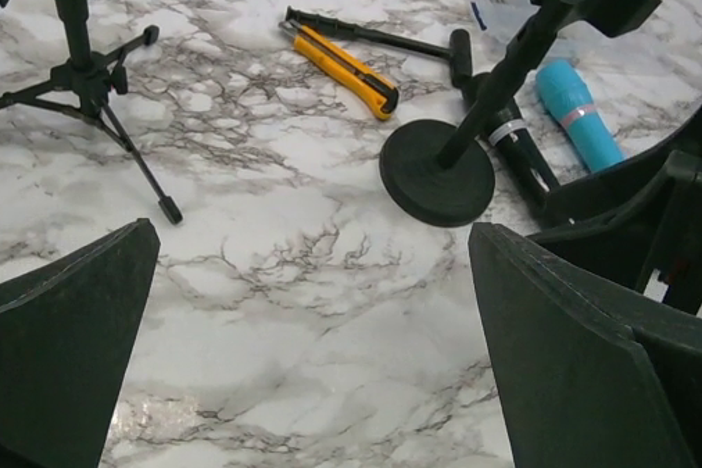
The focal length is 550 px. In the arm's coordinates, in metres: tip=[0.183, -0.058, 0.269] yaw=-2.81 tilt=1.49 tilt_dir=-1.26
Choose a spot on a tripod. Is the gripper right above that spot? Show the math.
Tripod: pixel (88, 75)
Going straight down, the gripper lands at: (231, 416)
Gap right in the picture ≈ -0.131 m
Gap up in the picture ≈ 0.205 m
Picture right, in the arm's axes = (cos(yaw), sin(yaw)) = (cos(-2.81), sin(-2.81)) = (-0.946, -0.326)
Picture up, in the arm's axes = (-sin(yaw), cos(yaw)) = (0.326, -0.946)
Move = gap right × picture right + gap up × picture up = -0.131 × (-0.946, -0.326) + 0.205 × (0.326, -0.946) = (0.191, -0.151) m
New position = tip + move = (0.183, -0.058) + (0.191, -0.151) = (0.374, -0.209) m
Distance to move = √(0.191² + (-0.151)²) = 0.243 m
Lined up (within 0.02 m)? 0.243 ≥ 0.02, so no
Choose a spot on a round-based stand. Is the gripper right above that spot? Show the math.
Round-based stand: pixel (444, 197)
Going straight down, the gripper lands at: (231, 416)
Gap right in the picture ≈ 0.163 m
Gap up in the picture ≈ 0.181 m
Picture right, in the arm's axes = (cos(yaw), sin(yaw)) = (cos(-2.81), sin(-2.81)) = (-0.946, -0.326)
Picture up, in the arm's axes = (-sin(yaw), cos(yaw)) = (0.326, -0.946)
Move = gap right × picture right + gap up × picture up = 0.163 × (-0.946, -0.326) + 0.181 × (0.326, -0.946) = (-0.095, -0.224) m
New position = tip + move = (0.183, -0.058) + (-0.095, -0.224) = (0.088, -0.282) m
Distance to move = √((-0.095)² + (-0.224)²) = 0.243 m
Lined up (within 0.02 m)? 0.243 ≥ 0.02, so no
